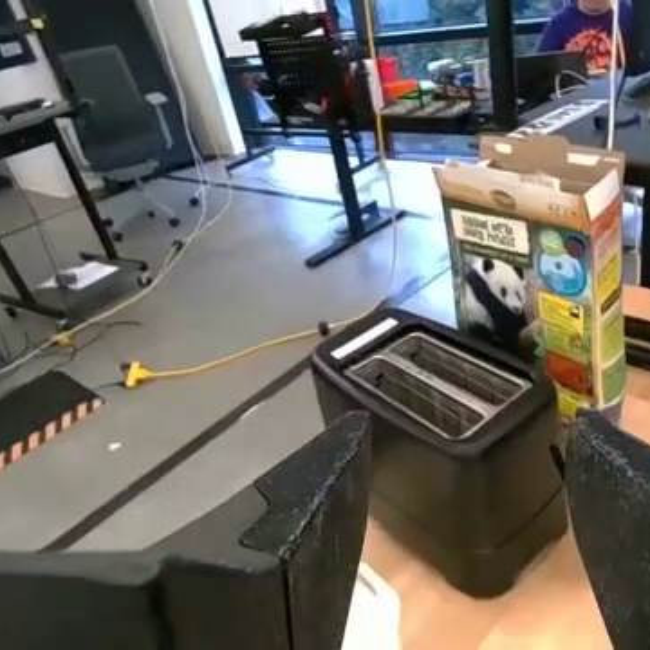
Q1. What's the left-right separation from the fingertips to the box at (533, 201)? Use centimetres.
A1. Right by 8.4 cm

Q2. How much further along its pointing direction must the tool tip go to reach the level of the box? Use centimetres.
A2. 35.6 cm

